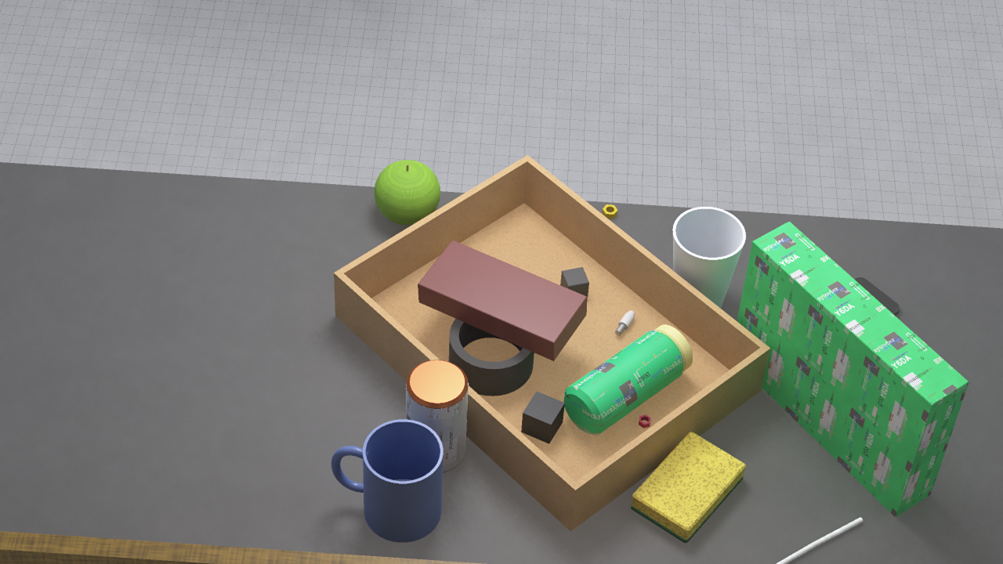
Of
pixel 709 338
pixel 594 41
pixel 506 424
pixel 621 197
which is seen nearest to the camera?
pixel 506 424

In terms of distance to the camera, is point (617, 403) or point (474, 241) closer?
point (617, 403)

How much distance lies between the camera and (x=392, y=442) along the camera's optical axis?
2.098 meters

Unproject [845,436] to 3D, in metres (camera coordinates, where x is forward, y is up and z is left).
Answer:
(2.157, -0.169, -0.376)

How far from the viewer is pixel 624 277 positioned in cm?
234.7

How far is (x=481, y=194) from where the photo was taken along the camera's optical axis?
235.7cm

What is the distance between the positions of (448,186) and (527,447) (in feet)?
4.525

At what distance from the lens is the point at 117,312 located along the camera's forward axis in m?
2.297

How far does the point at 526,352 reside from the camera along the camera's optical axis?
7.264 feet

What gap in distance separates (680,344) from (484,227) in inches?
12.59

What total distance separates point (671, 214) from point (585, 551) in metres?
0.516

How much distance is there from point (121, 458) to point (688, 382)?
0.641 m

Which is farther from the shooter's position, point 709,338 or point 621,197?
point 621,197

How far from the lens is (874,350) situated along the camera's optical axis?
2045mm

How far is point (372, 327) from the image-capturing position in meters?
2.243

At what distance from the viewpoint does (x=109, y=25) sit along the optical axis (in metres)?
3.674

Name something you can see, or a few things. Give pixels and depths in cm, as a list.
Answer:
- cup [707,250]: 232.9 cm
- can [440,405]: 207.1 cm

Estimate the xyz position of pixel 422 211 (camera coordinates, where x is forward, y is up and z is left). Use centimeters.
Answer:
(236.9, 8.5, 9.4)
